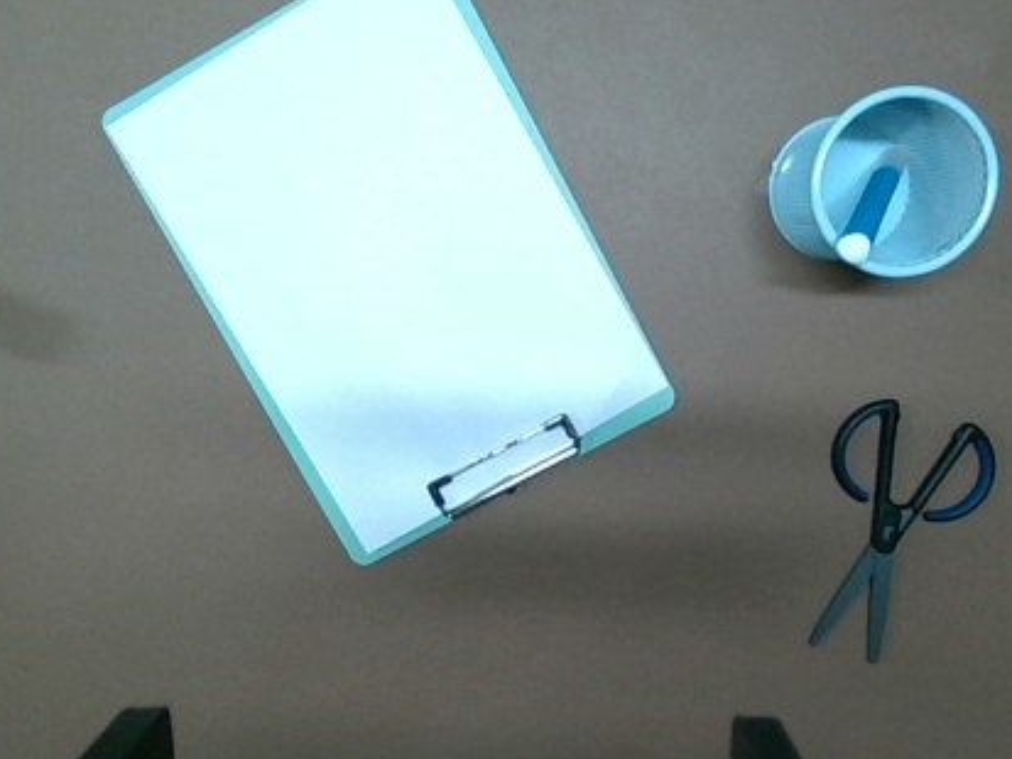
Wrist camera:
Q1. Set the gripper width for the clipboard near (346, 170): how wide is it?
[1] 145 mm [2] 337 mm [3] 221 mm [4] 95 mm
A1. 3

